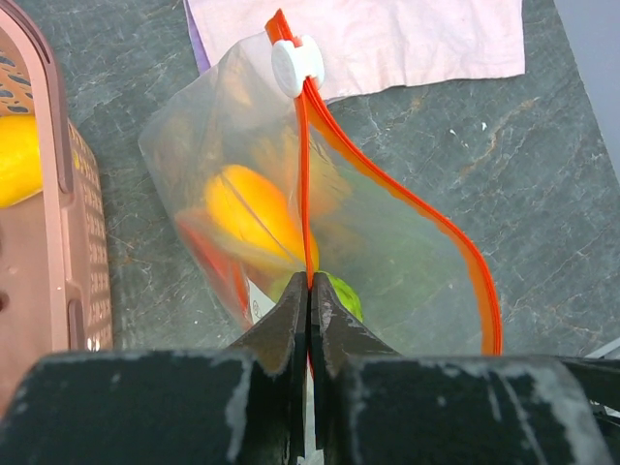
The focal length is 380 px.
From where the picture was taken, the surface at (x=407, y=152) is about 0.439 m away.
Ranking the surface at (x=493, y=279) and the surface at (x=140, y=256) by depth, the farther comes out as the surface at (x=493, y=279).
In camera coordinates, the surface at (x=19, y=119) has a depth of 0.290 m.
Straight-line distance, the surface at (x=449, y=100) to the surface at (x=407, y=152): 0.092 m.
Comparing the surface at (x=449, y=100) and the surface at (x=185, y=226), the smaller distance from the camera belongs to the surface at (x=185, y=226).
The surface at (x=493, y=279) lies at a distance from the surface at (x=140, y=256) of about 0.391 m.
